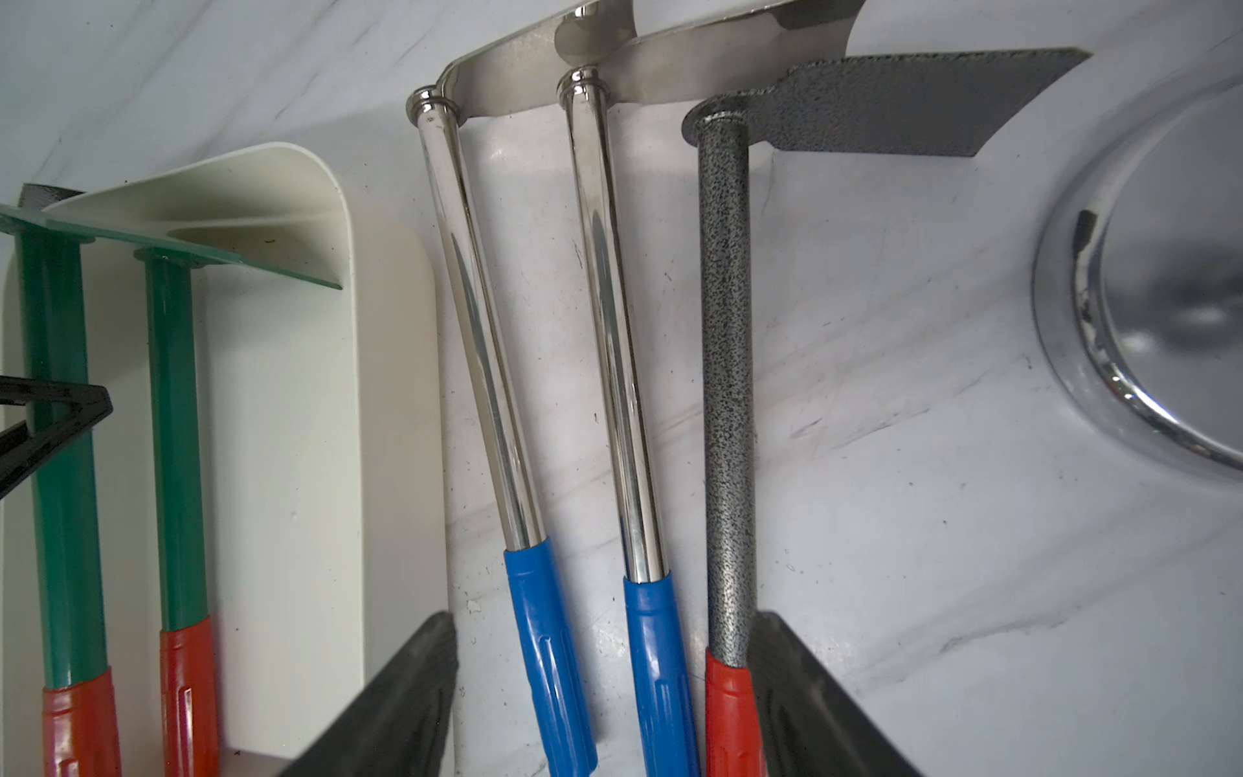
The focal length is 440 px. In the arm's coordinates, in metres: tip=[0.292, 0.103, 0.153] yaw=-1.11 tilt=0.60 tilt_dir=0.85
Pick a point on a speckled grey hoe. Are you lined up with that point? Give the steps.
Speckled grey hoe: pixel (726, 404)
Where the gripper would land, going straight down: (673, 516)
Gap right in the image ~ 0.028 m
Gap up in the image ~ 0.053 m
Image right, in the arm's axes = (cos(yaw), sin(yaw)) = (cos(-1.11), sin(-1.11)) = (0.445, -0.896)
Image up, in the arm's axes = (-sin(yaw), cos(yaw)) = (0.896, 0.445)
Move = gap right * image right + gap up * image up = 0.028 * (0.445, -0.896) + 0.053 * (0.896, 0.445) = (0.060, -0.002) m
New position = tip + move = (0.292, 0.103) + (0.060, -0.002) = (0.352, 0.101) m
Distance to move = sqrt(0.060**2 + (-0.002)**2) = 0.060 m
Lined up (within 0.02 m)? 0.060 >= 0.02, so no
